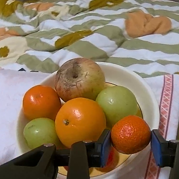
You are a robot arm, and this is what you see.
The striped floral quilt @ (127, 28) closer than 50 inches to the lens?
Yep.
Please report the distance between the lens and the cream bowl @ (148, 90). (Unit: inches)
Around 9.1 inches.
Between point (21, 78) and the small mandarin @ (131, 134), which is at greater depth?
It would be point (21, 78).
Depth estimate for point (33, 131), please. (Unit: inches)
Point (33, 131) sits about 7.9 inches away.
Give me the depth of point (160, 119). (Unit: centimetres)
It's roughly 23.1 centimetres from the lens.
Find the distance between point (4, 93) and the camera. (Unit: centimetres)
Around 34.8 centimetres.
